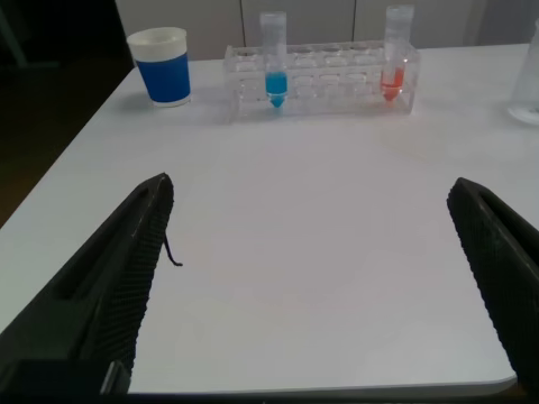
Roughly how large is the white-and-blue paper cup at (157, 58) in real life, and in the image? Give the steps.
Actual size ≈ 10.6 cm
Opposite edges: (155, 28), (162, 106)
Size in the image = √((162 - 155)² + (106 - 28)²) = 78 px
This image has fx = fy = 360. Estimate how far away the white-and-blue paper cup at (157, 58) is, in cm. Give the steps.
Depth = focal length × actual size / size in the image = 360 × 10.6 / 78 = 48.9 cm
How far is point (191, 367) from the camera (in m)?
0.23
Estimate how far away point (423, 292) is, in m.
0.26
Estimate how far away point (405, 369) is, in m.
0.22
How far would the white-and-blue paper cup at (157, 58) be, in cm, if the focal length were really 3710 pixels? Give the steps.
Depth = focal length × actual size / size in the image = 3710 × 10.6 / 78 = 504.2 cm
